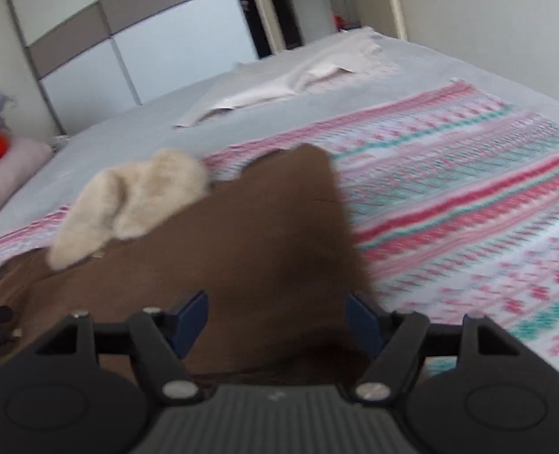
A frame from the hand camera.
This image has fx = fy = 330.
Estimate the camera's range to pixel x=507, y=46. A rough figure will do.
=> 93 centimeters
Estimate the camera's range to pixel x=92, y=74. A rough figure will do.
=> 178 centimeters
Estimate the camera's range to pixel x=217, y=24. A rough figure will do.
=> 167 centimeters
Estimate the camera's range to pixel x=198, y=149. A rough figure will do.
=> 58 centimeters
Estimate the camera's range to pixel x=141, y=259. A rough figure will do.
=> 30 centimeters
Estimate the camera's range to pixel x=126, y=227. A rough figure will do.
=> 35 centimeters
